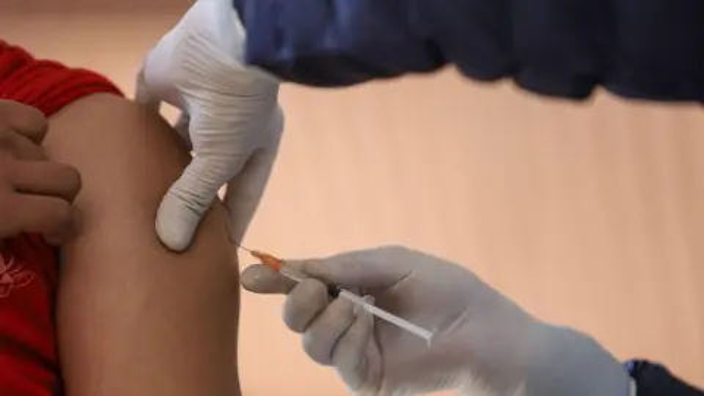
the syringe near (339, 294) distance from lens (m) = 0.861
